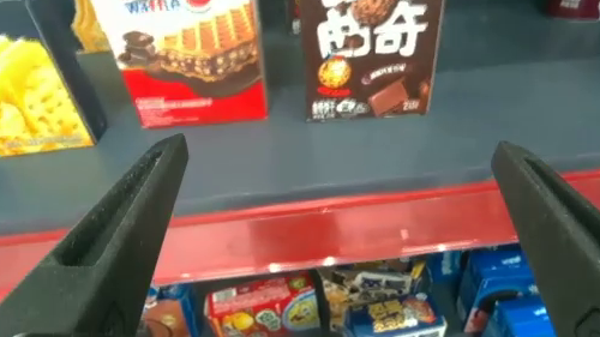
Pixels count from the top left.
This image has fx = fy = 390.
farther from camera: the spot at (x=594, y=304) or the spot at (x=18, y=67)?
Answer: The spot at (x=18, y=67).
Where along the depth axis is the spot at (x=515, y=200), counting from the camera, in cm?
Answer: Approx. 11.2 centimetres.
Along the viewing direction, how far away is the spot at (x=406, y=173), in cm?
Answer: Approx. 24.3 centimetres.
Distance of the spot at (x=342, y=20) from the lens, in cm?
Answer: Approx. 24.7 centimetres.
